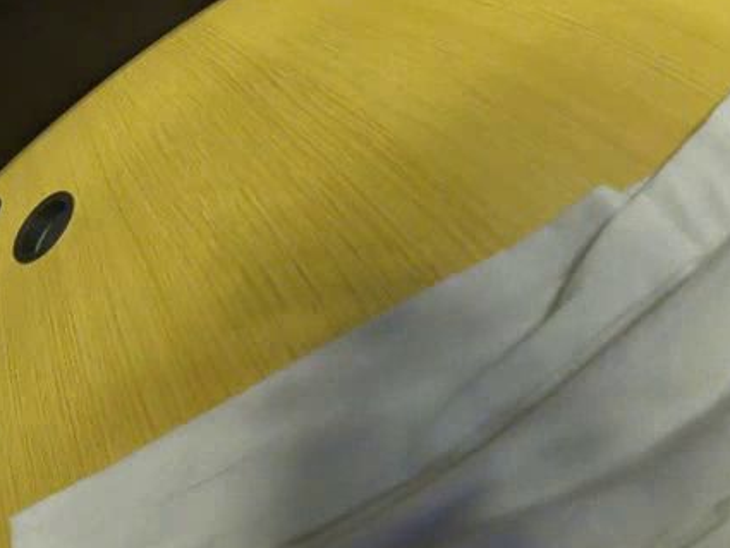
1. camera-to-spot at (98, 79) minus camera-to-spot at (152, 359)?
18.7 centimeters
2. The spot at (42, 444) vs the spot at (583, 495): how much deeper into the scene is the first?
8.4 centimeters
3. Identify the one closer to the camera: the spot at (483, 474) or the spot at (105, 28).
The spot at (483, 474)
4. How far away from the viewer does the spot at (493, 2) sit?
27.2 centimeters
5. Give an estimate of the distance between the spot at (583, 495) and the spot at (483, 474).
2.7 centimeters
